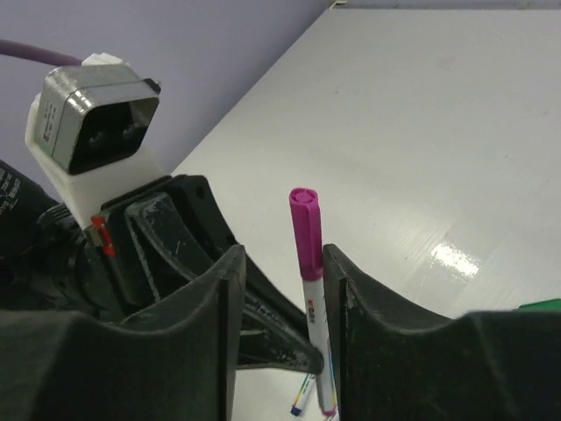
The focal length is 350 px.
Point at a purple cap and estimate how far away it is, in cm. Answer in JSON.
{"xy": [304, 203], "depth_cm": 13.9}
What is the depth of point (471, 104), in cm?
44.8
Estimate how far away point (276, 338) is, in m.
0.17
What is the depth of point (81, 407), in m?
0.04
